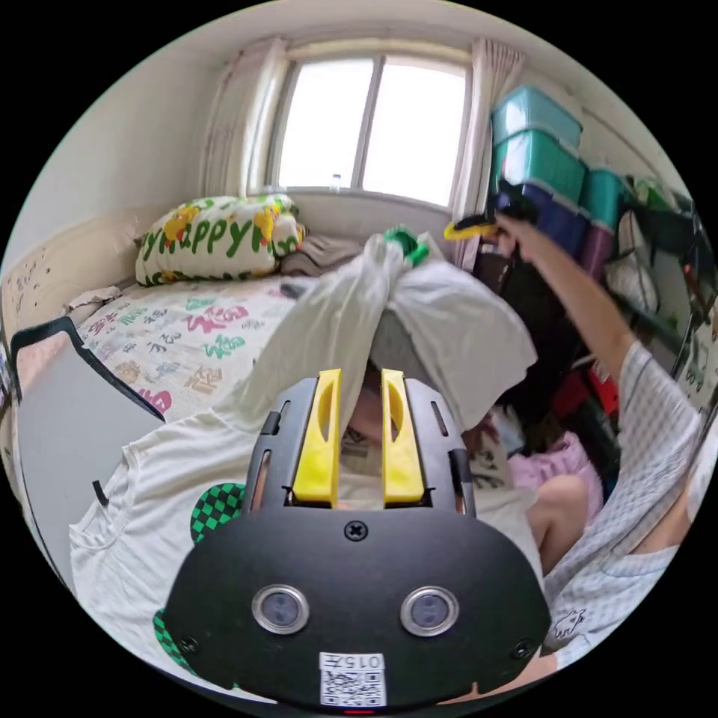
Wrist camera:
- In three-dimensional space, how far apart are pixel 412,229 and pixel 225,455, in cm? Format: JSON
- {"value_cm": 138.4}
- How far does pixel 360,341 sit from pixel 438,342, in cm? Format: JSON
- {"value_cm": 11.2}
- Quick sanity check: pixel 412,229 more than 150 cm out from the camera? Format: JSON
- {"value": false}
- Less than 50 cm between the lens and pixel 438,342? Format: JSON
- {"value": true}
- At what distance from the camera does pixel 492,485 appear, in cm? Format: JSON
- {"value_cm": 29.1}
